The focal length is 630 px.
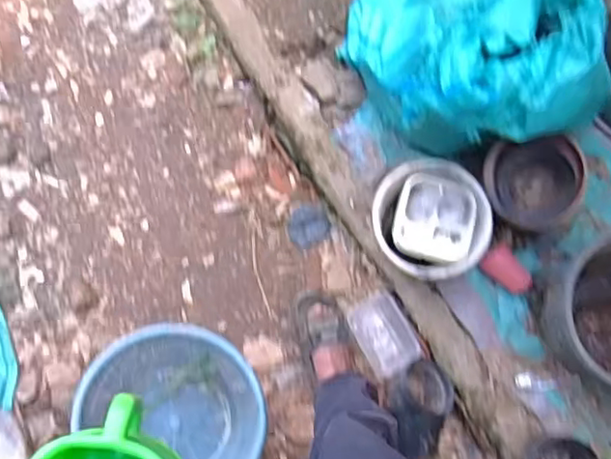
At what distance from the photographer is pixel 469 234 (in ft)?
4.419

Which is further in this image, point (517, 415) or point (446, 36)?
point (517, 415)

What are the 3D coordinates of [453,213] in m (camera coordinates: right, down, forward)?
(0.316, -0.031, 1.352)

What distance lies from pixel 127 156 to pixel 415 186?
0.724m

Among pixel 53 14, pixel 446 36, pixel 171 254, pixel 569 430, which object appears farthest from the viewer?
pixel 53 14

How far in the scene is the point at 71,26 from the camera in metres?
1.670

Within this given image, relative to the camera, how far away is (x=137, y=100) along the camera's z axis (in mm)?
1637

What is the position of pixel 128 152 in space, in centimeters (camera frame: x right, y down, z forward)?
(-43.9, -18.5, 160.2)

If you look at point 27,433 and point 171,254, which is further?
point 171,254

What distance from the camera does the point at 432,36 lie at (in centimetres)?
117.1

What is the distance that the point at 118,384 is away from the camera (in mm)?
1404

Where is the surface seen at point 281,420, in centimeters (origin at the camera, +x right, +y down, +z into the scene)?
(-5.7, 45.3, 143.5)

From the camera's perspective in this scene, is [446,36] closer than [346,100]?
Yes

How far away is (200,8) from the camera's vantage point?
1.666 metres

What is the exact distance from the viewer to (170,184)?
62.36 inches

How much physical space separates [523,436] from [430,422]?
0.757 feet

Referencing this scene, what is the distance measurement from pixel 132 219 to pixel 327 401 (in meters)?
0.709

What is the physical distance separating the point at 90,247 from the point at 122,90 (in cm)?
41.2

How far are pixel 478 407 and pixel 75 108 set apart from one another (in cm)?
121.2

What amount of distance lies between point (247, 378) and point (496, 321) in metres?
0.597

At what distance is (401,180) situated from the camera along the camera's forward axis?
1346 millimetres

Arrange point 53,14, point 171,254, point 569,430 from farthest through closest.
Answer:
point 53,14
point 171,254
point 569,430

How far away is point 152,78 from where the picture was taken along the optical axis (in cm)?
165.3
